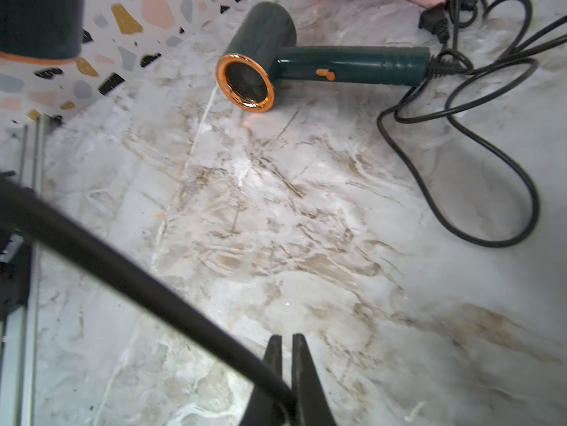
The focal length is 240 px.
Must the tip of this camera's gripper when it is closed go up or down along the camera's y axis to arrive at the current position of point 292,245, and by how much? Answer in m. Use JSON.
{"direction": "up", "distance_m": 0.021}

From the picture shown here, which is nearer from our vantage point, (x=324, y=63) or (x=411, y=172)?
(x=411, y=172)

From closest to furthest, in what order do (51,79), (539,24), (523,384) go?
(523,384) → (539,24) → (51,79)

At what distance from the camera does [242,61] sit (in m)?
0.262

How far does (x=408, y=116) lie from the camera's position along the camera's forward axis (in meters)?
0.254

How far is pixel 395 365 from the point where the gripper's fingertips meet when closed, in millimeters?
120

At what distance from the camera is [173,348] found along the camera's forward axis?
0.732ft

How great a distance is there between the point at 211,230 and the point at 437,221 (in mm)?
221

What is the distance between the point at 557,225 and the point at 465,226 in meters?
0.060

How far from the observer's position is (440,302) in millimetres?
178

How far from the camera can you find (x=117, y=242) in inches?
11.76

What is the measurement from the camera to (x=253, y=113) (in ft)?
1.061

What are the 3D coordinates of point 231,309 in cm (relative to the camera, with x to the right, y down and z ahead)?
(-4.8, 8.3, 22.2)

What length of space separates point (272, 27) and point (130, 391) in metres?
0.384

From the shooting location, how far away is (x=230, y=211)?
26.8 cm

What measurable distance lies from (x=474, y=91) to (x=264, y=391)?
317 mm

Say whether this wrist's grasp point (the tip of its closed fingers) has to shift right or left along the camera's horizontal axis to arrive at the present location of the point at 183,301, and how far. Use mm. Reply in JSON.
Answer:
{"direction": "left", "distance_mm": 23}

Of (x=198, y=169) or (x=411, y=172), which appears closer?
(x=411, y=172)

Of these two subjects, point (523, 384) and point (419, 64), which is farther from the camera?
point (419, 64)

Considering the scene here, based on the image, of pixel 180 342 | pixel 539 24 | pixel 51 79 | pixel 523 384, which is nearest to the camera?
pixel 523 384

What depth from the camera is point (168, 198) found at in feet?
0.996

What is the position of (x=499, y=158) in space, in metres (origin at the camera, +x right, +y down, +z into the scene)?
(0.193, -0.046, 0.209)

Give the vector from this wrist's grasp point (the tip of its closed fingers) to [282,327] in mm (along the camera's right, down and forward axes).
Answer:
(-3, 40, 107)

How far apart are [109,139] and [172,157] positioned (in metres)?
0.155

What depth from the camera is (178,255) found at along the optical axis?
26.5cm

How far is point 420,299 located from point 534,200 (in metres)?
0.118

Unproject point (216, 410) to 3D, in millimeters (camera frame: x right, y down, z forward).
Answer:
(-54, 147, 192)
